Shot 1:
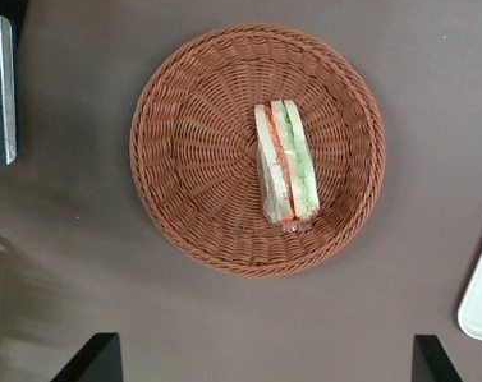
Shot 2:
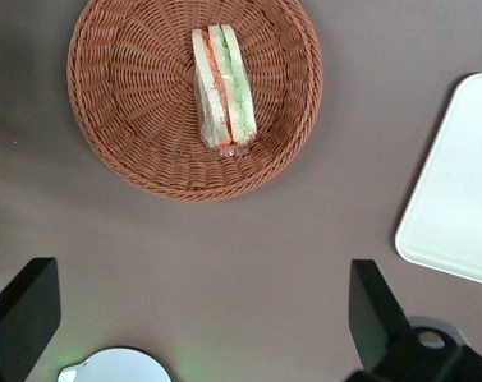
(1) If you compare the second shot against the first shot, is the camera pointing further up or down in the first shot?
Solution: up
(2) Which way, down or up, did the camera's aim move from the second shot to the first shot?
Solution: up
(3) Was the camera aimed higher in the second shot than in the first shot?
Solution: no
